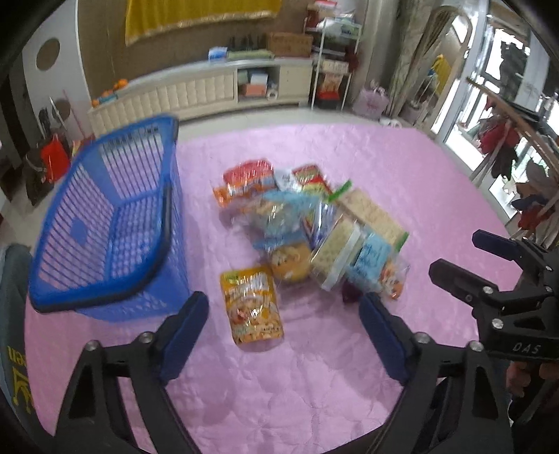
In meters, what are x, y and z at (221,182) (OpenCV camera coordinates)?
(-0.099, -0.085, 0.330)

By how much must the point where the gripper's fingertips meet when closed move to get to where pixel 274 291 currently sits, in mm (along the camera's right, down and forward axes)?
(-9, 29, 105)

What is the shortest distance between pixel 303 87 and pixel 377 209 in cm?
152.6

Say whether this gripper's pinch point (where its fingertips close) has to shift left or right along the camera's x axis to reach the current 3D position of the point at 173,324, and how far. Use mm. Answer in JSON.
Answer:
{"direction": "left", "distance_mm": 46}

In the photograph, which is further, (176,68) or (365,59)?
(365,59)

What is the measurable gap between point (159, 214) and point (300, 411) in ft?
0.724

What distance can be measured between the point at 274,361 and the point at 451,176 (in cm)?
59.8

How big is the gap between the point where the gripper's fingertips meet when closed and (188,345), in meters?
0.067

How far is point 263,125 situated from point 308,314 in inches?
52.26

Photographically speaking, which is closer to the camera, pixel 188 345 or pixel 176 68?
pixel 188 345

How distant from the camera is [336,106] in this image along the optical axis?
1.514m

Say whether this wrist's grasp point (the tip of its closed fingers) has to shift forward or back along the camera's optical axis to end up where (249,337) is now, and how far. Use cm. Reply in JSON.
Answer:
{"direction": "forward", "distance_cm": 6.7}

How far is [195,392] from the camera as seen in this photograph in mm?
162

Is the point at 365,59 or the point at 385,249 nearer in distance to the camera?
the point at 385,249

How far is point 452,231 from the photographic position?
31.7 centimetres

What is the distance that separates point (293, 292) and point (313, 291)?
23mm

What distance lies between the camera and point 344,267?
0.741ft

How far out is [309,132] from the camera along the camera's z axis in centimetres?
44.5

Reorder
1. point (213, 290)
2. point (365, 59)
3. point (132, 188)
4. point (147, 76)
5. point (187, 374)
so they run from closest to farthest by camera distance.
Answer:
point (187, 374) < point (213, 290) < point (132, 188) < point (147, 76) < point (365, 59)

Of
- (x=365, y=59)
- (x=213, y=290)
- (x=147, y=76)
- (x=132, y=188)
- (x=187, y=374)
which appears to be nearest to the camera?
(x=187, y=374)

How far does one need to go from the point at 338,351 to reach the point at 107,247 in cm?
34.3

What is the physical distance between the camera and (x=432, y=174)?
41.8cm

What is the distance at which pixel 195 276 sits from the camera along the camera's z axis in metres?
0.237

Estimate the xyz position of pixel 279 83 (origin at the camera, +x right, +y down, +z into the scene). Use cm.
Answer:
(-2.7, -110.5, 128.3)

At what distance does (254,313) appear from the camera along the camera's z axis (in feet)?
0.688

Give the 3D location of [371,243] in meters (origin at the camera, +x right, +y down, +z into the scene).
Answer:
(0.104, 0.010, 0.237)

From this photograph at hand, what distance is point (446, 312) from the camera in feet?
0.745
